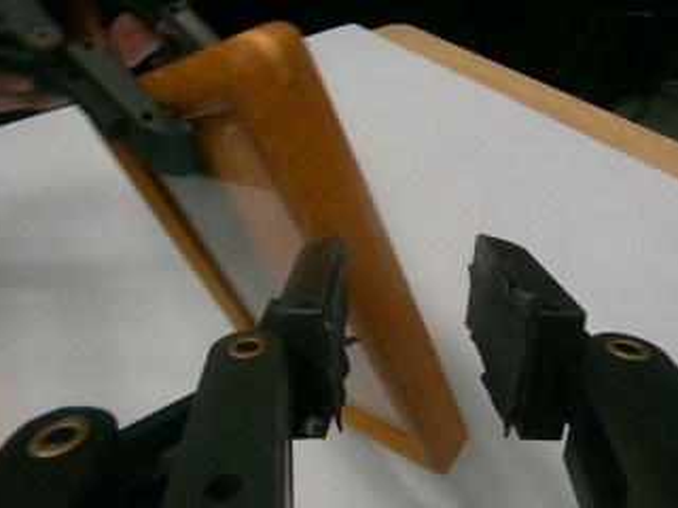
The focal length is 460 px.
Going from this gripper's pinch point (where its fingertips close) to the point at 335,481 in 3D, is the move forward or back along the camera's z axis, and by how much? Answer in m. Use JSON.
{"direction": "forward", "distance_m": 0.116}

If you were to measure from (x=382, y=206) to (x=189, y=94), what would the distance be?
0.833 ft

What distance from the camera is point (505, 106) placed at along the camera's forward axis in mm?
469

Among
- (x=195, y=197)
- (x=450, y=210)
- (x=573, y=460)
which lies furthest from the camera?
(x=450, y=210)

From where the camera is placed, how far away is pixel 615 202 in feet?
1.15

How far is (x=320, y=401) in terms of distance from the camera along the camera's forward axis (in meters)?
0.08

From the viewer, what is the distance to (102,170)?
44.1 centimetres

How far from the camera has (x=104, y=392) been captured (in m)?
0.27

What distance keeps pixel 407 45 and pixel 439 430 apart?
1.863 ft

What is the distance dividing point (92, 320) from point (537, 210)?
0.33 meters

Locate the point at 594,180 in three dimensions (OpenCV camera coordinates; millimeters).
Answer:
(212, -61, 370)

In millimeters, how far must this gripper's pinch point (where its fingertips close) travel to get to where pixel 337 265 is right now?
27

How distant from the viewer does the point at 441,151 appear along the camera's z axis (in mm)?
419

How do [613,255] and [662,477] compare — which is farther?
[613,255]

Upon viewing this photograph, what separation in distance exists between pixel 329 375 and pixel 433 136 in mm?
396

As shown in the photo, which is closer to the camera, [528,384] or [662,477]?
[662,477]

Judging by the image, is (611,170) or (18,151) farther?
(18,151)

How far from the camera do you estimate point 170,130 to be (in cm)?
12.8

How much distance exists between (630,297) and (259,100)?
0.894 ft

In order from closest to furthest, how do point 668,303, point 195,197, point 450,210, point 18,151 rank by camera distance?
point 195,197
point 668,303
point 450,210
point 18,151

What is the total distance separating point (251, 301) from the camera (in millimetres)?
227

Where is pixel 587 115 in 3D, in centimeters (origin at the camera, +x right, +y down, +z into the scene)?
(26.4, -14.7, 47.2)

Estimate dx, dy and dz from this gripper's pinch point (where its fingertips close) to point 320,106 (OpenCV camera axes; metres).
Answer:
(-0.020, -0.049, 0.016)

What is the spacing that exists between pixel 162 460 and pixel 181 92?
0.333 feet

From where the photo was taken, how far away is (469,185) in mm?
380

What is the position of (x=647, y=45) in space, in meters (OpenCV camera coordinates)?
(1.045, -0.708, 1.495)

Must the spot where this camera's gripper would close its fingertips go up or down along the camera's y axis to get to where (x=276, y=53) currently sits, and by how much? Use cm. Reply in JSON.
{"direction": "up", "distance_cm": 5.9}
